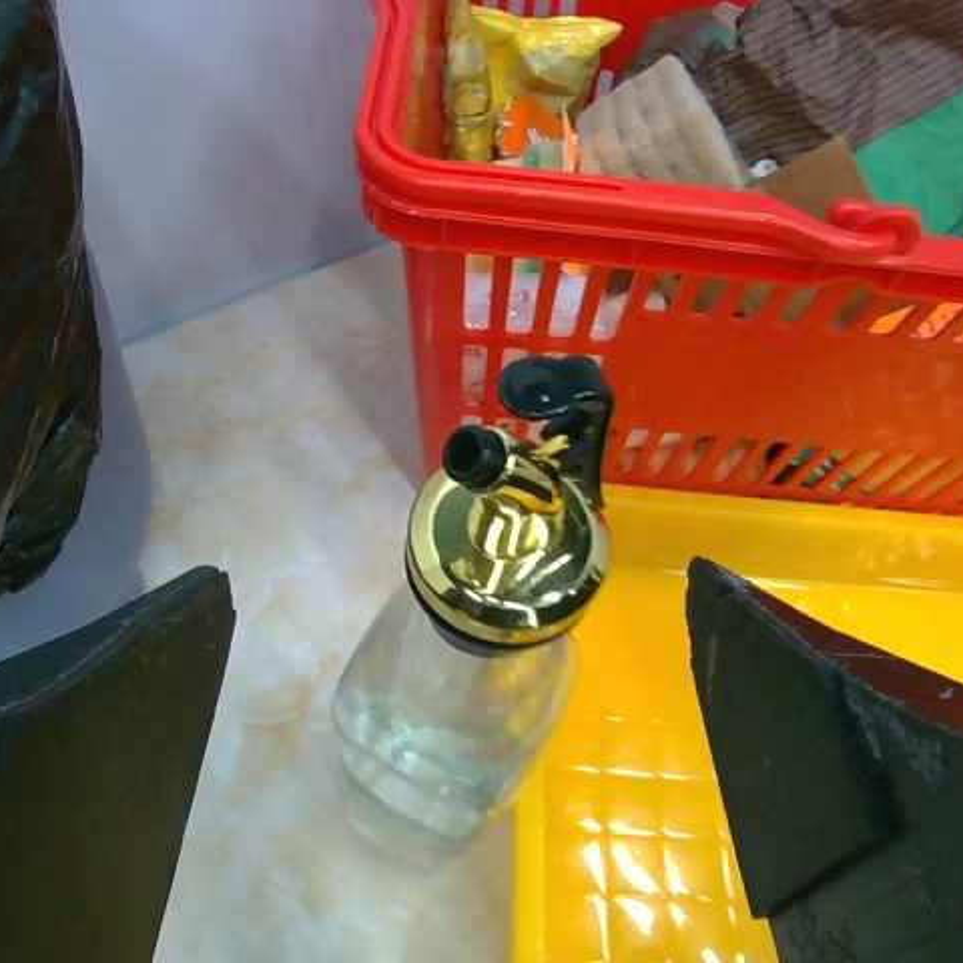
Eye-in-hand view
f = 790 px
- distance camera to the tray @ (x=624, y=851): 350 millimeters.
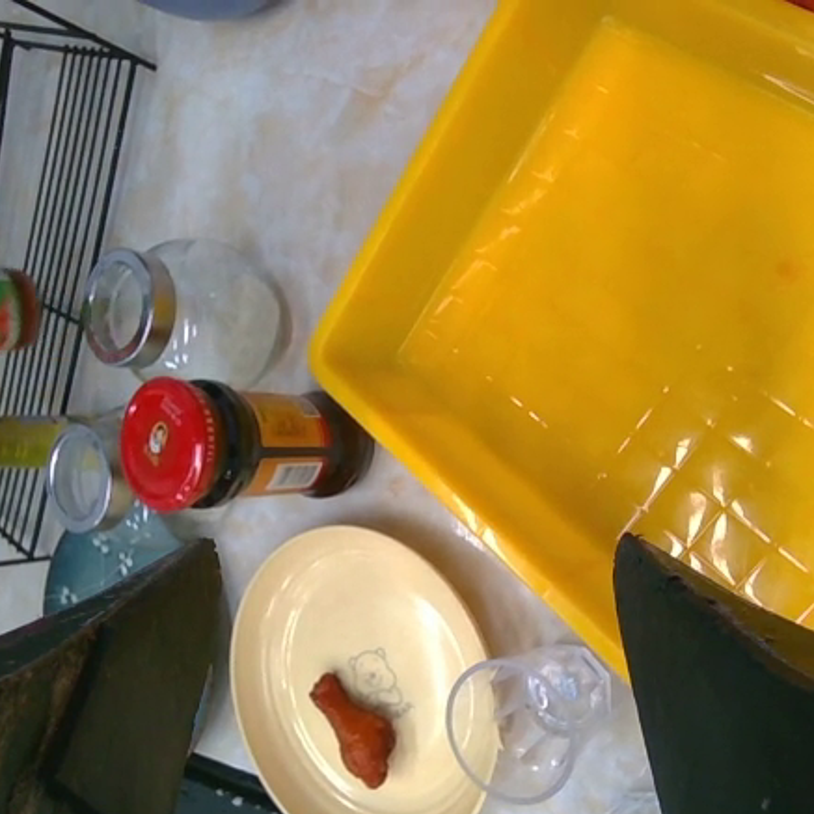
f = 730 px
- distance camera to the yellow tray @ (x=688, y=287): 348 millimeters.
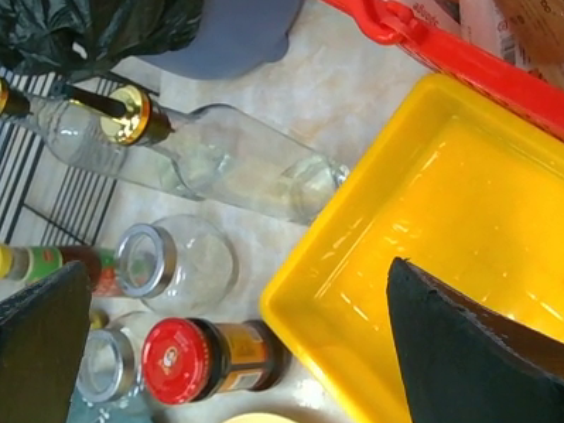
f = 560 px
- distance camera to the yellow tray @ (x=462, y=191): 458 millimeters.
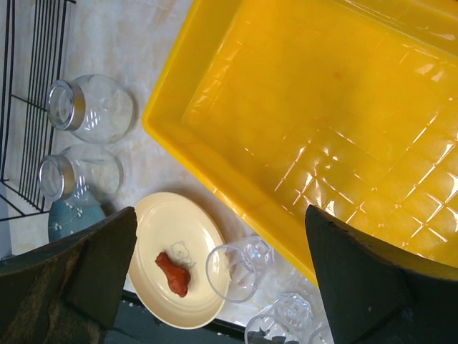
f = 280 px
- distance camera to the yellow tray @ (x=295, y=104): 322 millimeters.
